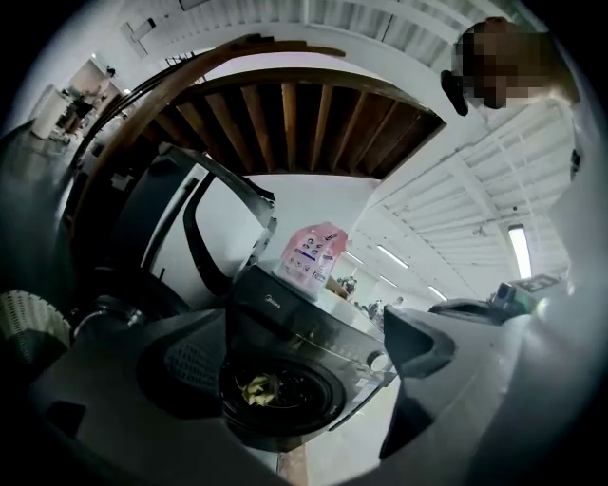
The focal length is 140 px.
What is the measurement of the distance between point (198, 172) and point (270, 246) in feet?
4.233

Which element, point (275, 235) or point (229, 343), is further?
point (275, 235)

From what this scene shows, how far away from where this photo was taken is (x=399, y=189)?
164.0 centimetres

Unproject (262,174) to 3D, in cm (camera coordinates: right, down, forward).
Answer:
(-57.8, -86.7, 172.6)

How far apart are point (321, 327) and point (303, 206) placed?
159.5 centimetres

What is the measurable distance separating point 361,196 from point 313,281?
1.790m

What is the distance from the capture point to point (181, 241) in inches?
17.23

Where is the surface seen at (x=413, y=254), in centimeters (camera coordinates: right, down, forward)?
(266.0, 36.3, 307.8)

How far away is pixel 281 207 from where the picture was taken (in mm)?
1766

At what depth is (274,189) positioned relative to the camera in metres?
1.756

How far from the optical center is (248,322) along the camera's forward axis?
1.117 ft

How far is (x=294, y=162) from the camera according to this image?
65.28 inches

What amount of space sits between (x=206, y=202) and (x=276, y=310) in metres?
0.463

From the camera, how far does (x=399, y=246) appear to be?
3.197m

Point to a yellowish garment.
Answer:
(256, 387)

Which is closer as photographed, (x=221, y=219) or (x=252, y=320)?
(x=252, y=320)

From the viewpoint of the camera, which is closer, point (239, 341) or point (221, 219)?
point (239, 341)

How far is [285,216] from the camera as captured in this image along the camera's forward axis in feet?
5.824
